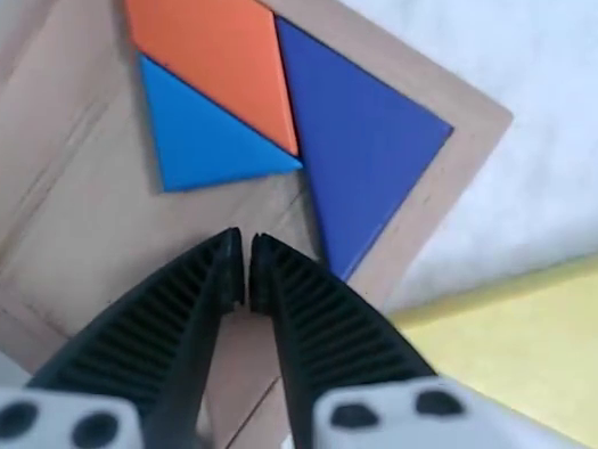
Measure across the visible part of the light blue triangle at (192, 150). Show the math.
True size ≈ 2.5 cm
Opposite edges: (165, 191), (221, 108)
Size in the image = √((221 - 165)² + (191 - 108)²) = 100 px
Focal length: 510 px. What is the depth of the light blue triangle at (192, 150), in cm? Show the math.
Depth = focal length × true size / size in the image = 510 × 2.5 / 100 = 12.8 cm
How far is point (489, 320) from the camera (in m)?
0.12
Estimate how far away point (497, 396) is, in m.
0.12
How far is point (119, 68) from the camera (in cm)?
13.3
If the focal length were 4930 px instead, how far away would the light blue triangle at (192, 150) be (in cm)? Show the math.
Depth = focal length × true size / size in the image = 4930 × 2.5 / 100 = 123.2 cm
